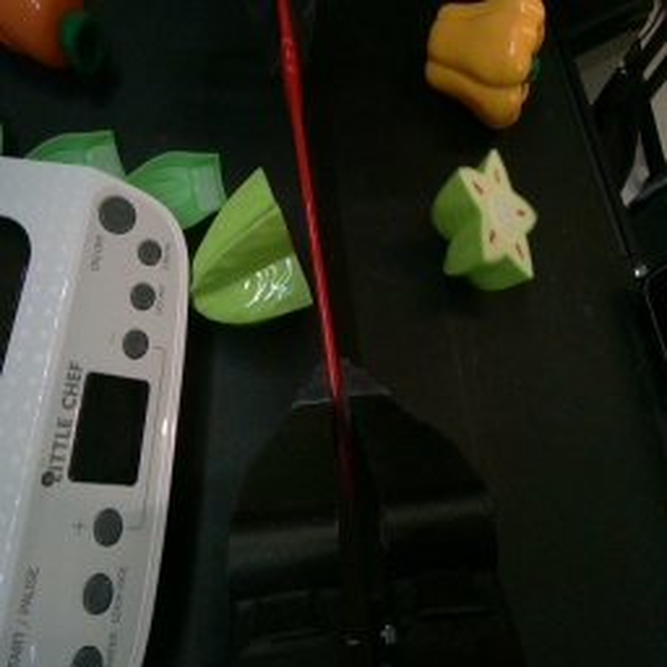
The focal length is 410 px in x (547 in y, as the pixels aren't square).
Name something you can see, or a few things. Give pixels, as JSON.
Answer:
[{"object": "red blade", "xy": [308, 199]}, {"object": "counter", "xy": [561, 392]}, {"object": "white scale", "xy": [79, 366]}]

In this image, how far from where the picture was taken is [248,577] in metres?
0.074

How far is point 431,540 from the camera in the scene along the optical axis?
0.241 ft

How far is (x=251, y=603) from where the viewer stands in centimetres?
7.4
